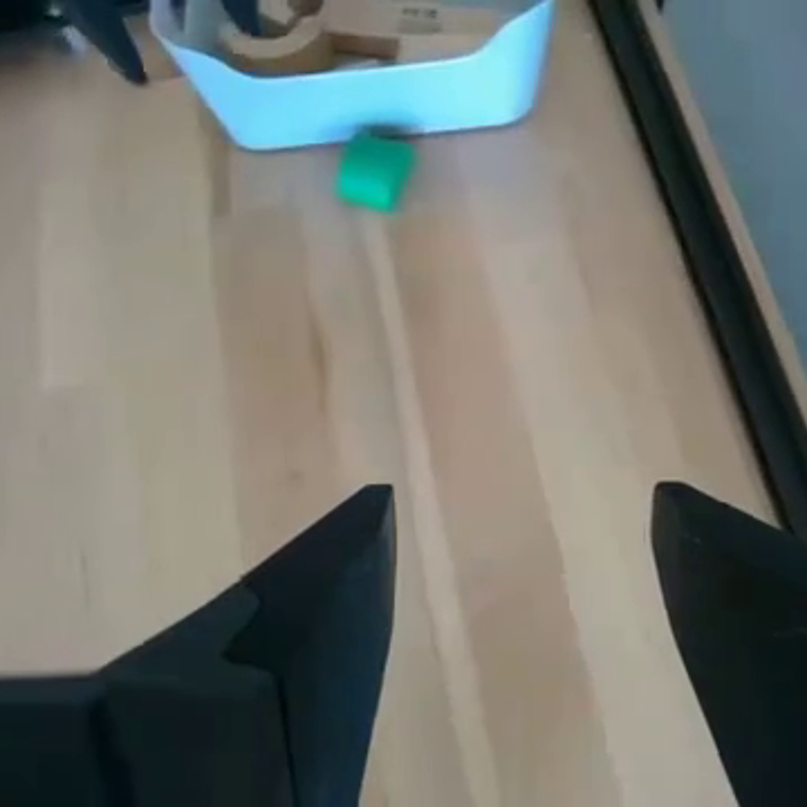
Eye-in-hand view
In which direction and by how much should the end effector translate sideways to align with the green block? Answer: Estimate: 6 centimetres to the left.
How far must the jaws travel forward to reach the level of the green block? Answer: The green block is 31 centimetres ahead.
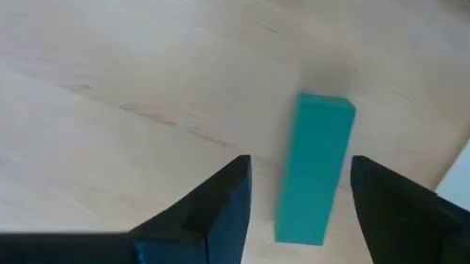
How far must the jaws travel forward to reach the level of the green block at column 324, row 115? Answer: The green block is 3 centimetres ahead.
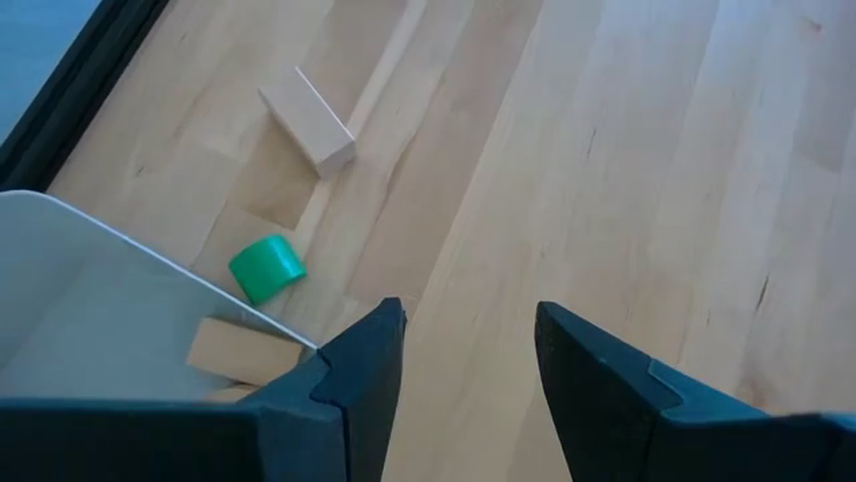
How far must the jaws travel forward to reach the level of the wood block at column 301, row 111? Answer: The wood block at column 301, row 111 is 19 centimetres ahead.
